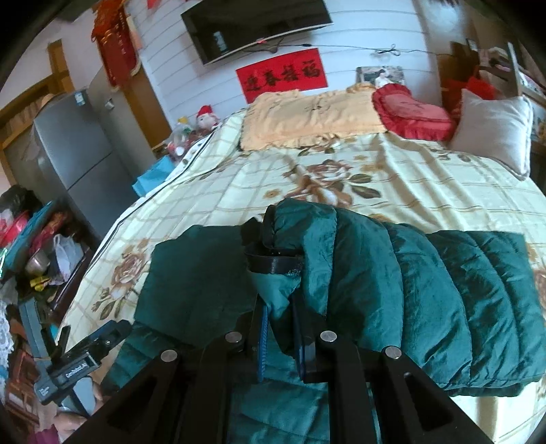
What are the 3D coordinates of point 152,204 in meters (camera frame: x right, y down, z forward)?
(-0.458, -0.143, 0.680)

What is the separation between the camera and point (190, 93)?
1.046m

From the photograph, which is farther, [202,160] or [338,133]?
[202,160]

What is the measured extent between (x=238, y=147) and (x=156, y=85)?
938mm

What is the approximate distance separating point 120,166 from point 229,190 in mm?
1537

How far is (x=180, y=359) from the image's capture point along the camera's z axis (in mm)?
64

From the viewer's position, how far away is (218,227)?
0.385m

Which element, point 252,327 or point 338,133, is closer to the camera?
point 252,327

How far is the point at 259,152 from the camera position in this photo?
32.51 inches

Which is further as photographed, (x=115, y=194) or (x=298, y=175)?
(x=115, y=194)

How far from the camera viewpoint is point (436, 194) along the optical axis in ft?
1.028

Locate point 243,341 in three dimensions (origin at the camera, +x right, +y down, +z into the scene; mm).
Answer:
(-12, 38, 74)

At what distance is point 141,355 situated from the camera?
0.232 metres

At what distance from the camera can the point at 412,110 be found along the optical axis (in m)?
0.585

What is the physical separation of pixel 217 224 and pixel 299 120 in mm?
640

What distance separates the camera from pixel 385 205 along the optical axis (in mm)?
340

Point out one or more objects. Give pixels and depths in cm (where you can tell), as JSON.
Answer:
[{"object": "grey fridge", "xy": [68, 161]}, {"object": "white pillow", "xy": [495, 133]}, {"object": "red heart cushion", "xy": [410, 113], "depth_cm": 58.5}, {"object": "cream pillow", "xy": [307, 116], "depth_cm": 78.4}]

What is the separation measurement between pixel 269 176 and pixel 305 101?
575 millimetres
